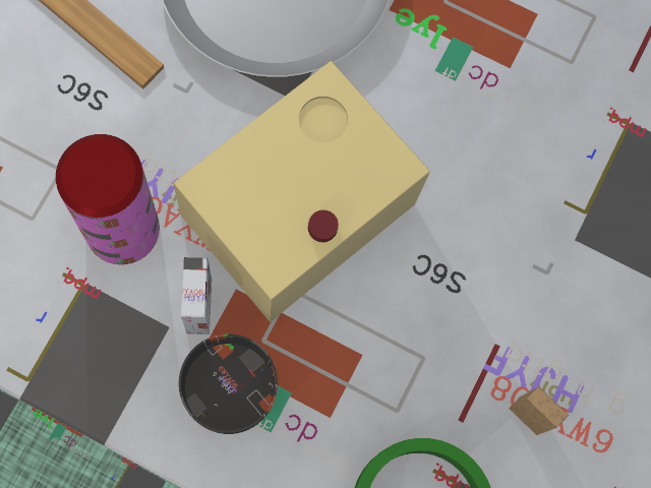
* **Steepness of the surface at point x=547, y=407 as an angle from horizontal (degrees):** 1
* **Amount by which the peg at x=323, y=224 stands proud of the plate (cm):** 1
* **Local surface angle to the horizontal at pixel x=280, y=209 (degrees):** 0
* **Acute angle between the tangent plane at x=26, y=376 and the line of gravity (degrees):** 90
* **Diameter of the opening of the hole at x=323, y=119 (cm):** 3
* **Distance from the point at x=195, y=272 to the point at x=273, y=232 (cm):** 6
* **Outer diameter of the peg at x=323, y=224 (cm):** 2
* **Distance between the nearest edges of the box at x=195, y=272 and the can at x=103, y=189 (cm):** 3
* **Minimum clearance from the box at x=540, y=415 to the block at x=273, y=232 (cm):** 15
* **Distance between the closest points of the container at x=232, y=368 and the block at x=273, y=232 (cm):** 2
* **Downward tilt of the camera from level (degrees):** 76
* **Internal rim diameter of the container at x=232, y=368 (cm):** 6
